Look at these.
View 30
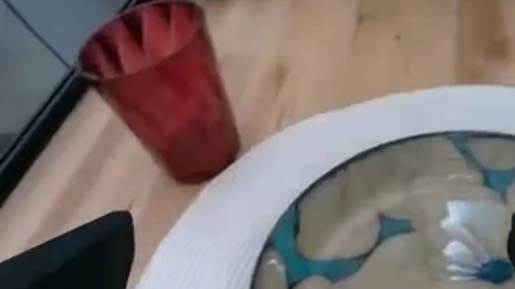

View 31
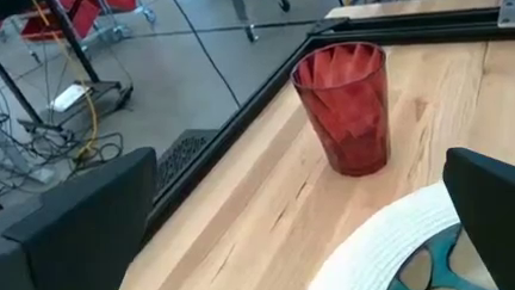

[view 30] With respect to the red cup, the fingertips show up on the right side of the frame.
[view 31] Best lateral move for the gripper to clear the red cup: left.
